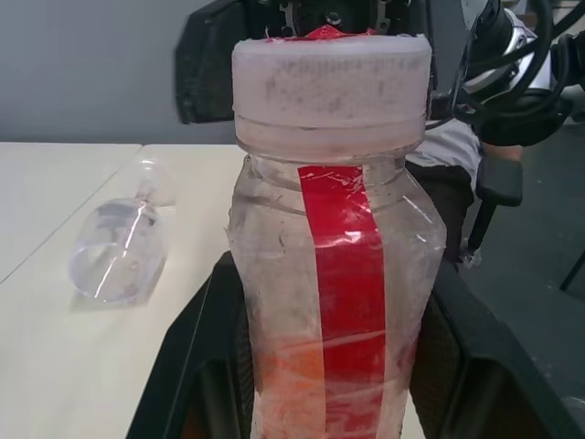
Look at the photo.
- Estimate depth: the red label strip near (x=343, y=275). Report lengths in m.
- Roughly 0.059 m
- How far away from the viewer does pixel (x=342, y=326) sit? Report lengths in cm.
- Roughly 6.2 cm
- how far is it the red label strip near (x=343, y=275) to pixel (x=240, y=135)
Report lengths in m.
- Roughly 0.030 m
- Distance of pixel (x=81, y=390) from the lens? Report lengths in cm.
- Roughly 23.1 cm
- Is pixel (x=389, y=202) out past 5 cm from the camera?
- Yep
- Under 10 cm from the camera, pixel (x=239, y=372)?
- Yep
